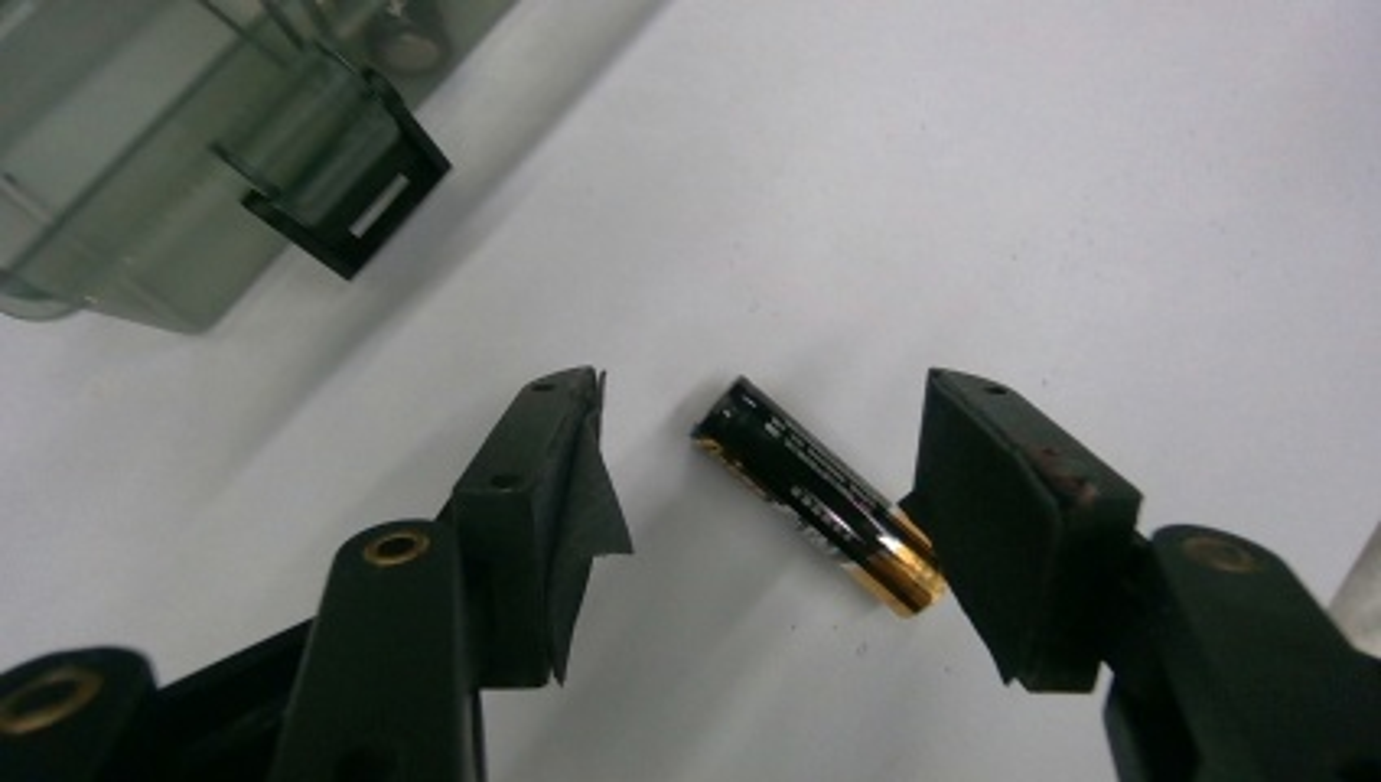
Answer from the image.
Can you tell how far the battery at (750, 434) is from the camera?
About 0.117 m
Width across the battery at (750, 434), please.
About 0.013 m
